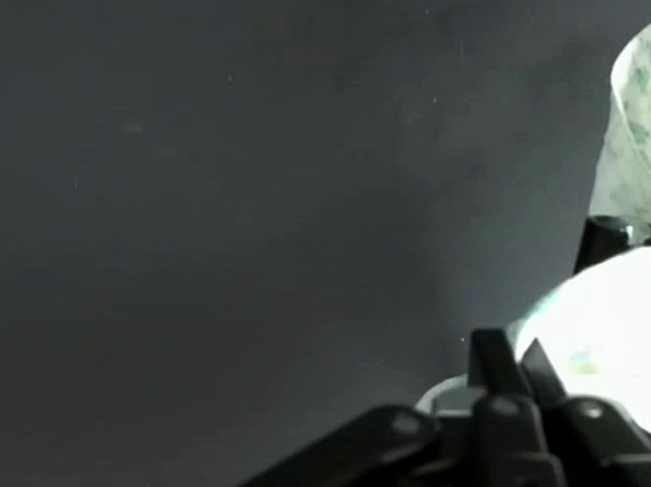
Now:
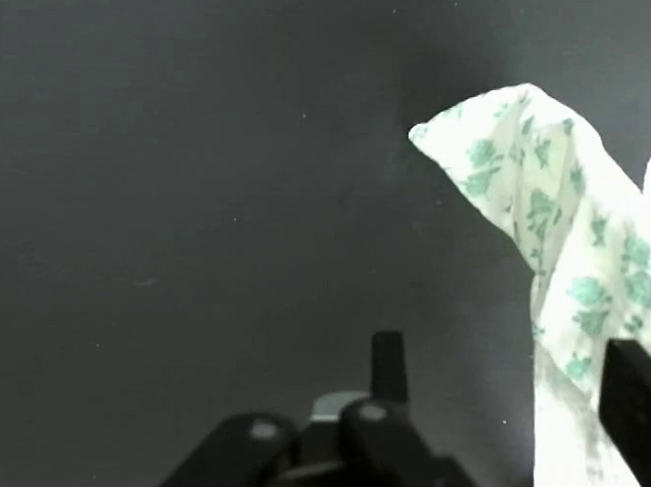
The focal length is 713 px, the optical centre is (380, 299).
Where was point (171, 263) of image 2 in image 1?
[159, 111]
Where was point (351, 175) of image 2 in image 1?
[352, 53]
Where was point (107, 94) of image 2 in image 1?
out of view
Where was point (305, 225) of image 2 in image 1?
[298, 98]
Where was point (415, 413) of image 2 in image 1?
[376, 313]
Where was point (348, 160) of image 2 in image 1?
[352, 37]
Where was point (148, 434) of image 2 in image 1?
[111, 285]
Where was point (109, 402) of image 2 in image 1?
[77, 245]
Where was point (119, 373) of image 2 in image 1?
[91, 217]
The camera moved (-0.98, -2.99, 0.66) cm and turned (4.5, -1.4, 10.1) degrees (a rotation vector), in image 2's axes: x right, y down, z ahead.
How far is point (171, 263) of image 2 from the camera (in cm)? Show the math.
Same point in image 1: (159, 111)
Lens distortion: small
Without the rotation = (159, 111) rotated by (-4.5, 1.4, -10.1) degrees = (157, 210)
Disparity in y = 210 − 263 = -53 px
Pixels from centre = 210 − 299 = -89 px
Depth = (focal length × move down − pixels from centre × move ahead) / disparity = (713 × (-2.99) − (-89) × 0.66) / (-53) = (-2131.87 − (-58.74)) / (-53) = -2073.13 / (-53) = 39.1 cm
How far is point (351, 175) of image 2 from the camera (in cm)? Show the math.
Same point in image 1: (352, 53)
Lens distortion: small
Without the rotation = (352, 53) rotated by (-4.5, 1.4, -10.1) degrees = (333, 121)
Disparity in y = 121 − 175 = -54 px
Pixels from centre = 121 − 299 = -178 px
Depth = (focal length × move down − pixels from centre × move ahead) / disparity = (713 × (-2.99) − (-178) × 0.66) / (-54) = (-2131.87 − (-117.48)) / (-54) = -2014.39 / (-54) = 37.3 cm
